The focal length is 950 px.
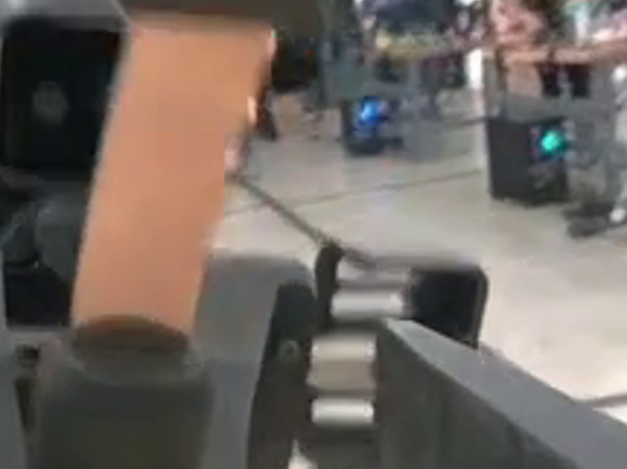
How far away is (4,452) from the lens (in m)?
0.150

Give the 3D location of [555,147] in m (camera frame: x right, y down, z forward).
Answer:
(1.234, -0.474, 5.467)

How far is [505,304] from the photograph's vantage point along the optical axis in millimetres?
4087

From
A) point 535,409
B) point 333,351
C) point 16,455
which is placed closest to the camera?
point 535,409

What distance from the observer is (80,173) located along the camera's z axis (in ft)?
0.698

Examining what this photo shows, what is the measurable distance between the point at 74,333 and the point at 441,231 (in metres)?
5.160

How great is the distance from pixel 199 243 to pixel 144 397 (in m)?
0.025

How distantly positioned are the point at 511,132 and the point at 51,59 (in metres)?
5.526

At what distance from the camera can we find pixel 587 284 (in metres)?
4.244

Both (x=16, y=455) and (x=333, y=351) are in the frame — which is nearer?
(x=16, y=455)

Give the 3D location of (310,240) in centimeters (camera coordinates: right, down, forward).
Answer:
(-3.8, 2.8, 513.9)

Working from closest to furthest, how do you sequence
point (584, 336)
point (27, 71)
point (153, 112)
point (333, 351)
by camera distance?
point (153, 112) → point (27, 71) → point (333, 351) → point (584, 336)

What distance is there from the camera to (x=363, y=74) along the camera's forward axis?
23.264ft

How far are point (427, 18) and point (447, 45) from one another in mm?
270

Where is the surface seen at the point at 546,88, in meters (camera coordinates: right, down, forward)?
(1.235, -0.813, 5.647)

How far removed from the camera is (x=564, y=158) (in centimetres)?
547.4

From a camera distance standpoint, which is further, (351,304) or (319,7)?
(351,304)

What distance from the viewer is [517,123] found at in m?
5.557

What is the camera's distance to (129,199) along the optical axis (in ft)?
0.402

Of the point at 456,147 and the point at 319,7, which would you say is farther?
the point at 456,147

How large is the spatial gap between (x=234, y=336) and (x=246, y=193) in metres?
6.285

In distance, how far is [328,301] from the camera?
229 mm

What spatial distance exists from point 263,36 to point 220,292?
3.70 inches
